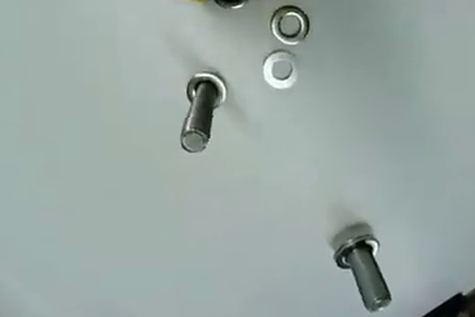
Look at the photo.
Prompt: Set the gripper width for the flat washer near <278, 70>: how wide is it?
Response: 0.018 m.

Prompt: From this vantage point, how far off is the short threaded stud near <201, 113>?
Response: 0.102 m.

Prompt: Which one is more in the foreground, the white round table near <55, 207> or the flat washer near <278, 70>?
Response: The flat washer.

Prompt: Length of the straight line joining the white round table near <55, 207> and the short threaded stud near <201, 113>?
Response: 0.170 m.

